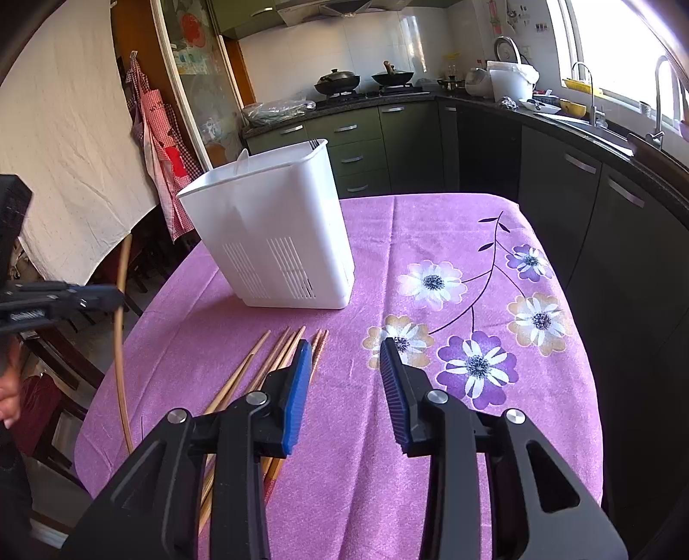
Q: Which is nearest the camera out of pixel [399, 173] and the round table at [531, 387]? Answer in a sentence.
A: That would be the round table at [531, 387].
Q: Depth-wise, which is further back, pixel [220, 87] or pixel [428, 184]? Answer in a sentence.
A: That's pixel [428, 184].
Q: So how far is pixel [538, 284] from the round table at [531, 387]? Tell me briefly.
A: roughly 12.4 centimeters
